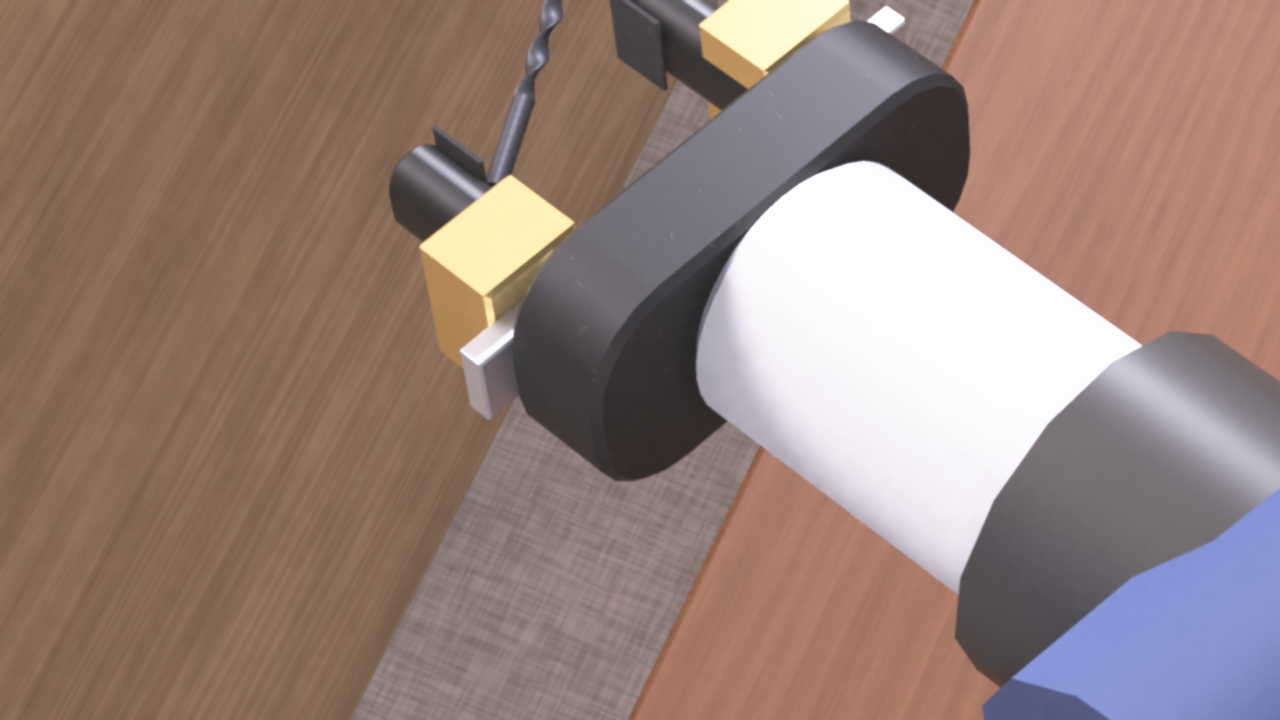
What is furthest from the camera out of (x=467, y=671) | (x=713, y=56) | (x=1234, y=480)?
(x=467, y=671)

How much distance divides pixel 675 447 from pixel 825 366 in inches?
2.03

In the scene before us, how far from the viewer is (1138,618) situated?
2.562 ft

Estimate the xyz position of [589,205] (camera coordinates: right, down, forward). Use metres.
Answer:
(-0.023, -0.069, 2.049)

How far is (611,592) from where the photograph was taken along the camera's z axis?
6.604ft

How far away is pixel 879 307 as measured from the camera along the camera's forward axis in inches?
33.08

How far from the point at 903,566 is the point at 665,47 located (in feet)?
0.690

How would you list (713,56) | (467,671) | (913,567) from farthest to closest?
(467,671)
(913,567)
(713,56)

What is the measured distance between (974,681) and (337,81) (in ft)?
1.826

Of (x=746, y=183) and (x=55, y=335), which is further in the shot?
(x=55, y=335)

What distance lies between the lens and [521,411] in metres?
2.052

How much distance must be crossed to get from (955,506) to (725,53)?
121 millimetres

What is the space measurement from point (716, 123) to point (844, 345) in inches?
2.26

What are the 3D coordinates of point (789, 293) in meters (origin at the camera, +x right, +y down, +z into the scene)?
(0.028, -0.012, 0.848)

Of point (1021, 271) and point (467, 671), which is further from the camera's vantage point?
point (467, 671)

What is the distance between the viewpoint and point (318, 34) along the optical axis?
1.526 m

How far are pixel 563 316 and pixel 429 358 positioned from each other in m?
1.012

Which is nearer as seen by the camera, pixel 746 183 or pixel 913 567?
pixel 746 183

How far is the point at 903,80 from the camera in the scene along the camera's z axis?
876mm

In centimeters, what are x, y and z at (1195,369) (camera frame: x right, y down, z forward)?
(9.9, 0.2, 81.8)

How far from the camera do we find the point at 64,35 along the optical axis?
4.204 ft

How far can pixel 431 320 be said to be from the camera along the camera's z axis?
184.1 cm

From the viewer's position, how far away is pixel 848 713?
1069 millimetres
